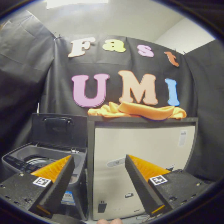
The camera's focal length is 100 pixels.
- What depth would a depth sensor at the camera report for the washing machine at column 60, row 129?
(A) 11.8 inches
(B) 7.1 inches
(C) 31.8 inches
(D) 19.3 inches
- (D)
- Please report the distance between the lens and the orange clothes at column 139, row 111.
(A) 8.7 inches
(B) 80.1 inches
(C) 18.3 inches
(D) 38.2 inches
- (A)
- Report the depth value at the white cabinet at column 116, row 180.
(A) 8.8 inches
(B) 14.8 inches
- (A)
